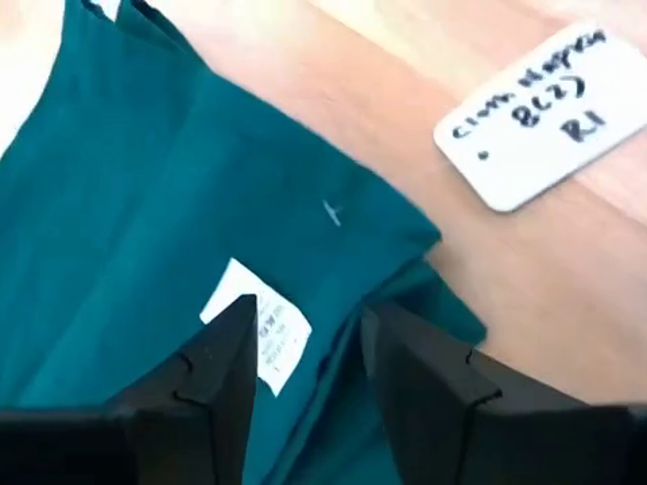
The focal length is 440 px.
Prompt: Camera-to-white tag at <581, 93> range?
Response: Looks like 115 millimeters.

Prompt: gripper has to go right for the white tag at <581, 93>?
Response: yes

Prompt: up or down in the picture so the gripper points at the white tag at <581, 93>
Response: The answer is up.

